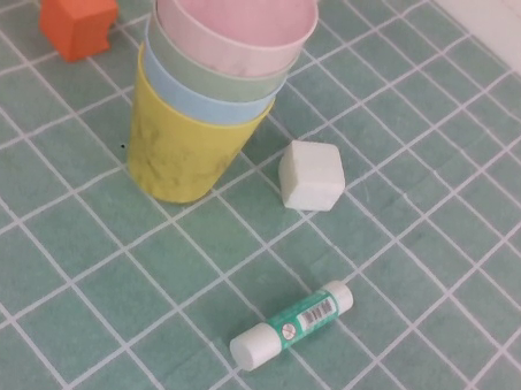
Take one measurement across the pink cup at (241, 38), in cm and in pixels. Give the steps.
Physical span ≈ 6.2 cm
Opposite edges: (170, 38), (306, 38)
Apparent span = 306 - 170 = 136 px
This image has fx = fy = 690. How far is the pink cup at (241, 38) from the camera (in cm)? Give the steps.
Distance from the camera = focal length · physical span / apparent span = 690 · 6.2 / 136 = 31.5 cm
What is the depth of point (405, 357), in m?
0.428
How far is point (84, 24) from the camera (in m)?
0.453
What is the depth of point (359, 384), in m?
0.409
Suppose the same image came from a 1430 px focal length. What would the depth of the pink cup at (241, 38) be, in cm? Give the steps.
Distance from the camera = focal length · physical span / apparent span = 1430 · 6.2 / 136 = 65.2 cm
